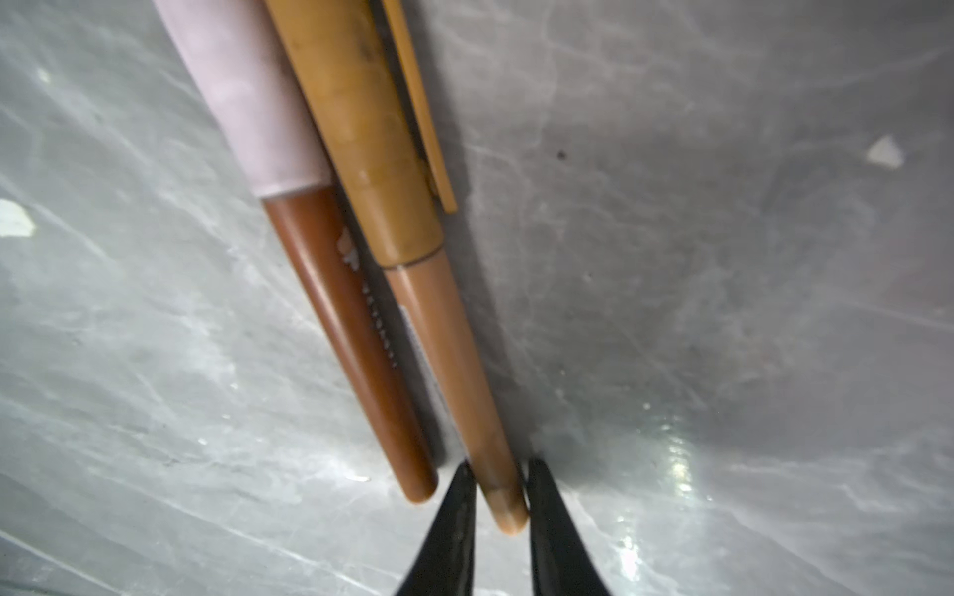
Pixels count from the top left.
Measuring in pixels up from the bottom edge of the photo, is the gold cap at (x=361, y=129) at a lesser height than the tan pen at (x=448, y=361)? no
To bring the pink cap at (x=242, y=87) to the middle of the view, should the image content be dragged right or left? right
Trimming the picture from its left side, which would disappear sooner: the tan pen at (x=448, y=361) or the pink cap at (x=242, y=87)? the pink cap
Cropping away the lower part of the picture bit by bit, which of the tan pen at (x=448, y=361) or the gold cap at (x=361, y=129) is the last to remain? the gold cap
